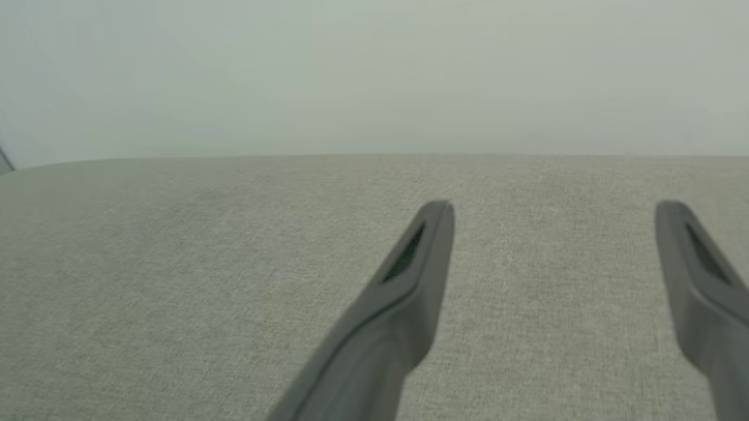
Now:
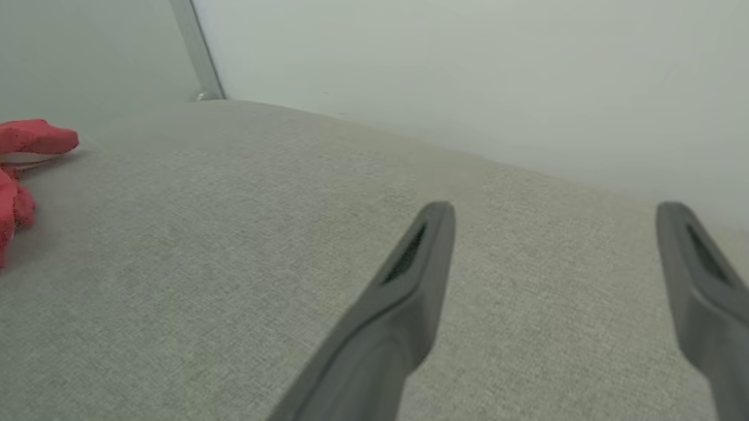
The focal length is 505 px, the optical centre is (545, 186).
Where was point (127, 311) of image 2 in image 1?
[2, 315]
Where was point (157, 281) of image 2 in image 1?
[20, 292]
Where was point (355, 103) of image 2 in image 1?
[162, 146]
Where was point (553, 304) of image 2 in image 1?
[340, 221]
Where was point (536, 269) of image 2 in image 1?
[327, 206]
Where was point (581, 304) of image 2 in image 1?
[360, 216]
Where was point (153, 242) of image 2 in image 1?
[4, 272]
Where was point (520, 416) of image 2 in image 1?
[319, 280]
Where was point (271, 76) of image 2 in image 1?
[65, 141]
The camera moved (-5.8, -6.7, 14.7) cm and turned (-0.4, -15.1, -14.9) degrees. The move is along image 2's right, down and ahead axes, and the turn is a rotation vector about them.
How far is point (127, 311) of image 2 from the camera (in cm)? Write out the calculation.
In image 1: (2, 315)
Lens distortion: too large to triangulate
Depth by eye ≈ 26.1 cm
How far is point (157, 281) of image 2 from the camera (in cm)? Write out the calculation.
In image 1: (20, 292)
Lens distortion: too large to triangulate
Depth by eye ≈ 28.2 cm
